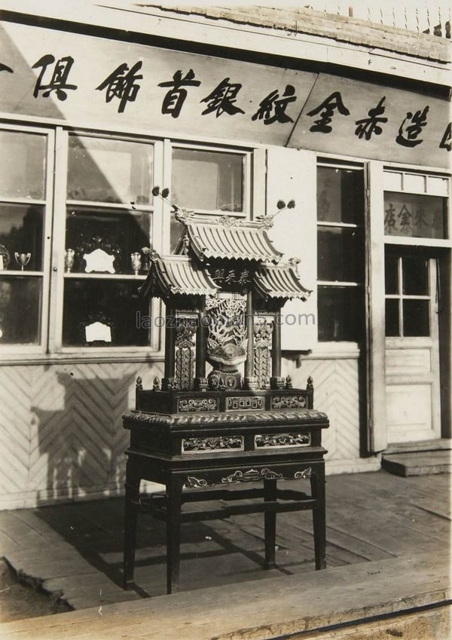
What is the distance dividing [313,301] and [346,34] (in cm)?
278

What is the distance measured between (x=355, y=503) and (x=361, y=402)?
162 centimetres

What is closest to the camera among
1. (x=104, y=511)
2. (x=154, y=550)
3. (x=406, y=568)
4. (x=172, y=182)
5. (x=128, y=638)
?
(x=128, y=638)

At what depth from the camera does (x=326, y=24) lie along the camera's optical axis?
22.2 ft

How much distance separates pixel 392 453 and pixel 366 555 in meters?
3.12

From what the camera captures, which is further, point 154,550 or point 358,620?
point 154,550

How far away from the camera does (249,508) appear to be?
12.6 feet

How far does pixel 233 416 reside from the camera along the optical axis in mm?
3797

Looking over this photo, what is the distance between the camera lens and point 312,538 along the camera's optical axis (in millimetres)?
4926

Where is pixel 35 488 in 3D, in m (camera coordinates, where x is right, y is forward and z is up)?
(-1.69, 5.82, -1.50)

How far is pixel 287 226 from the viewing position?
6.90 metres

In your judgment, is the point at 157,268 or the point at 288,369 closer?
the point at 157,268

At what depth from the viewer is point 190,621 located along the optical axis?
2912mm

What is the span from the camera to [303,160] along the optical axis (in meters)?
7.11

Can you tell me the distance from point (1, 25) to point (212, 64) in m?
1.91

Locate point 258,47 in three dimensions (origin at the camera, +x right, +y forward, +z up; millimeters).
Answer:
(308, 6289, 2621)

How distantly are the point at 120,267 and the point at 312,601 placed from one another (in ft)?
13.2

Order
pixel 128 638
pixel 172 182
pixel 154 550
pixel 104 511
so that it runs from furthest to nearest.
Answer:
pixel 172 182
pixel 104 511
pixel 154 550
pixel 128 638

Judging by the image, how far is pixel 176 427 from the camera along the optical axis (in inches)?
141

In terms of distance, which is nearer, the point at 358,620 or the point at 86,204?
the point at 358,620

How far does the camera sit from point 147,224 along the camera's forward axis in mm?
6547

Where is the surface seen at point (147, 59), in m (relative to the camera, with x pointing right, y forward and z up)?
(-0.72, 6.00, 2.39)

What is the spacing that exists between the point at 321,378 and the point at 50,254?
3156mm
